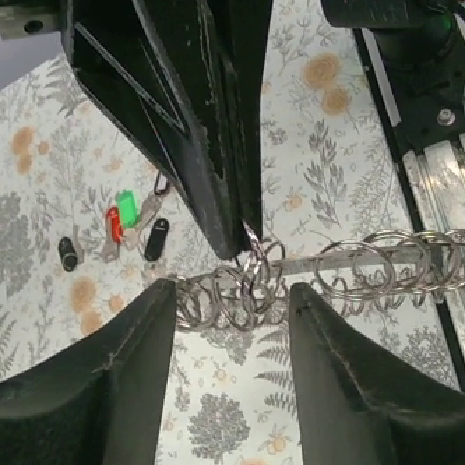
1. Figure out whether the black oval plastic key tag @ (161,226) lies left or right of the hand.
left
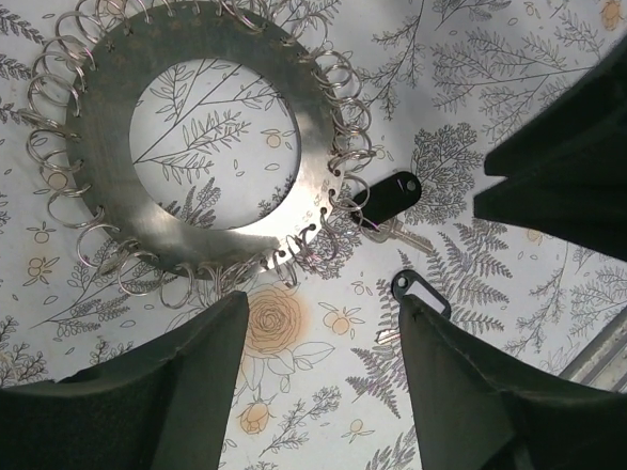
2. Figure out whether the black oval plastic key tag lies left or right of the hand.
right
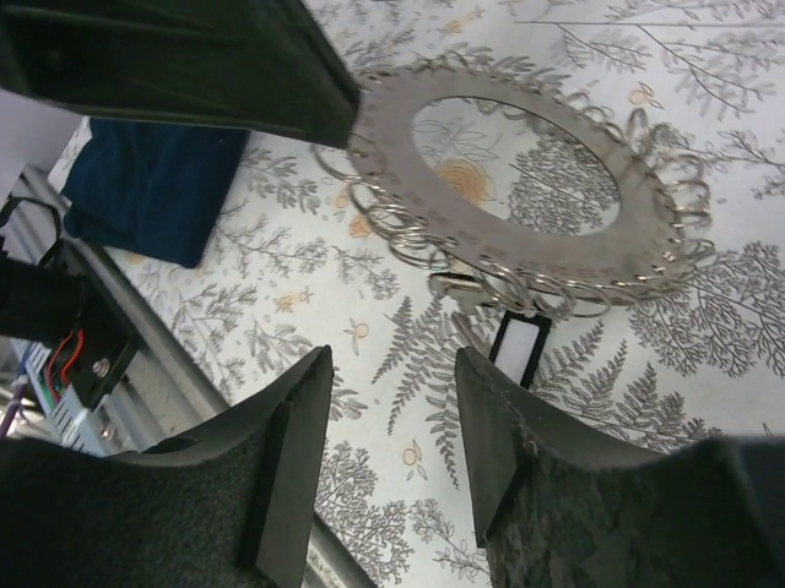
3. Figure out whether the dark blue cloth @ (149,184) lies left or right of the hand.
left
